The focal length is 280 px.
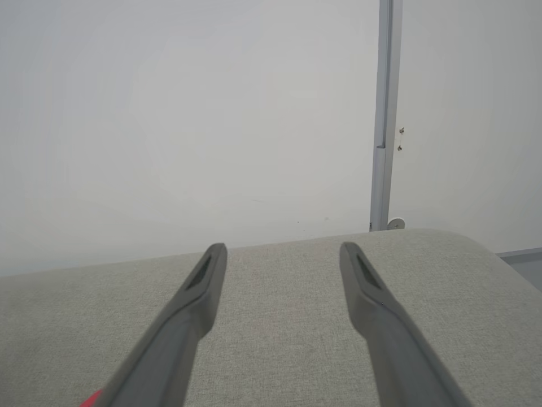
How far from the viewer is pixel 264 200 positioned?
615 millimetres

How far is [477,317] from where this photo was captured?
295mm

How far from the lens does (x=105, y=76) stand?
1.623ft

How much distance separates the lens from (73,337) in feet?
1.088

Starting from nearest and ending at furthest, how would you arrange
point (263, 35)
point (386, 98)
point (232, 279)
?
point (232, 279) → point (263, 35) → point (386, 98)

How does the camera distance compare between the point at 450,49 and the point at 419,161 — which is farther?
the point at 419,161

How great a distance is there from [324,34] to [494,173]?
21.85 inches

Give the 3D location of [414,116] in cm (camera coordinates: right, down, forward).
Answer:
(32.0, -19.3, 61.7)

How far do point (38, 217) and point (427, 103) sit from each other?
2.857 feet

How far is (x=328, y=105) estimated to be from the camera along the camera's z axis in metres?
0.543

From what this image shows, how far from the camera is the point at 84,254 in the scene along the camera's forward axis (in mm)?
636

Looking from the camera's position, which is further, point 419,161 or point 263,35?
point 419,161

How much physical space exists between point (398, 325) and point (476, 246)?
0.461 meters

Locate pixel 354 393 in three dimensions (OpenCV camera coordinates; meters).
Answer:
(0.073, 0.165, 0.241)

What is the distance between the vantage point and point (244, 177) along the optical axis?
23.24 inches

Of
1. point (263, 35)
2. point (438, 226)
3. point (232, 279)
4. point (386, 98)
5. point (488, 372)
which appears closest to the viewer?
point (488, 372)

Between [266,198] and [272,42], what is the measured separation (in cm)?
29.9

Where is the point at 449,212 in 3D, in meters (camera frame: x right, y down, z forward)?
(0.473, 0.025, 0.728)

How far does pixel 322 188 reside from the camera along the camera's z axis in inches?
24.13

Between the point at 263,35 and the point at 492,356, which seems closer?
the point at 492,356

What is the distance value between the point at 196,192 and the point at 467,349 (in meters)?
0.508

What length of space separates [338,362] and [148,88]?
0.519 meters

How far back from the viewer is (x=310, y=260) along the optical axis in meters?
0.423
